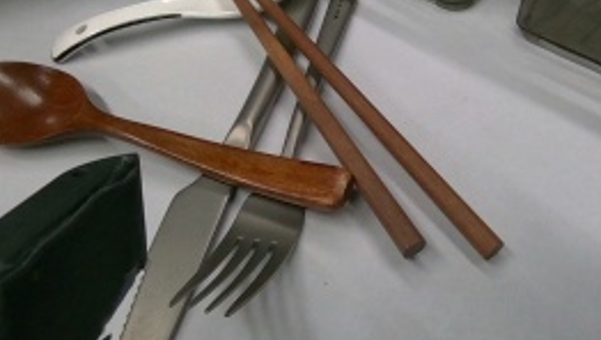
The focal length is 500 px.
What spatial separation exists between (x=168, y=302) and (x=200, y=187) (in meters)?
0.042

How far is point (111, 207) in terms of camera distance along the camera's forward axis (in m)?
0.077

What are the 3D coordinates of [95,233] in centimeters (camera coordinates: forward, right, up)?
(7.4, -2.9, -0.9)

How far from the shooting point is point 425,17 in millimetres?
229

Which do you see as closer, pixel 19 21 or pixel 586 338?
pixel 586 338

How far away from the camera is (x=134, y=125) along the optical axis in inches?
7.57

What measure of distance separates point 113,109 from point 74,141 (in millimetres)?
21

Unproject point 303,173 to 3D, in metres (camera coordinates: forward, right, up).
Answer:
(0.166, 0.001, -0.001)

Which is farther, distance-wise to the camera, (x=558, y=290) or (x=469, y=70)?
(x=469, y=70)

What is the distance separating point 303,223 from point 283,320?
0.107 ft

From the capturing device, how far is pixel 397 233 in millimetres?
152

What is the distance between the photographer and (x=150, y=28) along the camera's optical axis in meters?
0.257

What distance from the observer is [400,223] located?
15.4 cm

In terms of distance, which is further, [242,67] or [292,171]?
[242,67]

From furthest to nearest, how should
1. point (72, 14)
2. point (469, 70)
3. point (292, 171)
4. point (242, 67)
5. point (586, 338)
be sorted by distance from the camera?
point (72, 14), point (242, 67), point (469, 70), point (292, 171), point (586, 338)

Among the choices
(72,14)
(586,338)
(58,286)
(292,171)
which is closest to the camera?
(58,286)

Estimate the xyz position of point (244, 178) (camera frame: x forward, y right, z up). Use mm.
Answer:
(171, -19, -2)

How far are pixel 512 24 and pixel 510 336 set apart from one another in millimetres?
143

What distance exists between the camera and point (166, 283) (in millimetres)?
159

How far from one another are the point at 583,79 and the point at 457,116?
0.055 m

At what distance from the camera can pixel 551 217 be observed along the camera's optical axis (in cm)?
15.4

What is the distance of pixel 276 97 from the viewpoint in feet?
0.678

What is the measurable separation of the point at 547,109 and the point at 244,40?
5.44 inches
